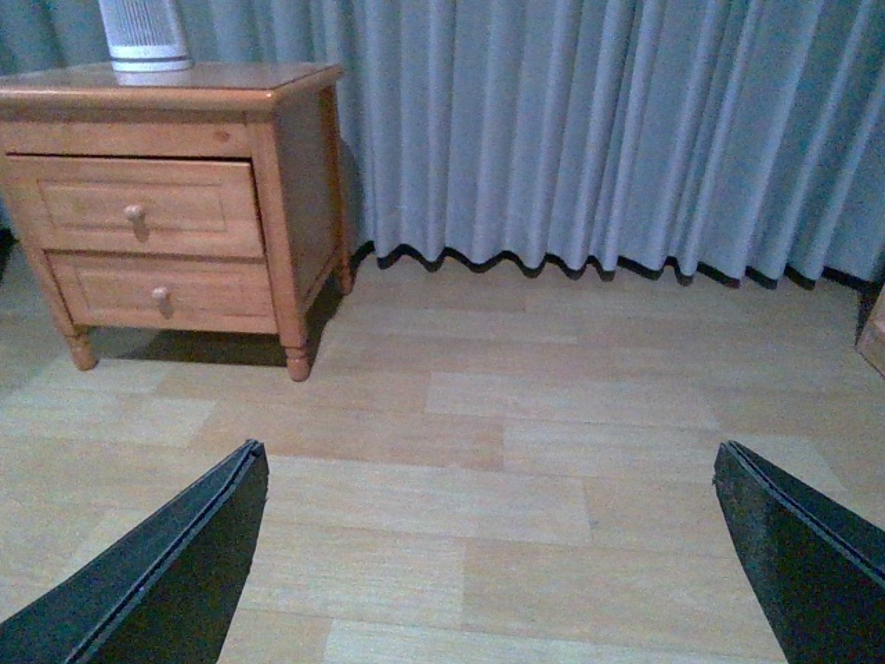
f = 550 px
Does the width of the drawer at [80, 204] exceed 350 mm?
nope
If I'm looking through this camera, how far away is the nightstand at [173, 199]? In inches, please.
32.1 in
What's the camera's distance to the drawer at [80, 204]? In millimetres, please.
821 mm
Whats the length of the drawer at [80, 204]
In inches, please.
14.3 in
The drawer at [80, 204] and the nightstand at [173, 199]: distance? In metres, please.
0.144 m
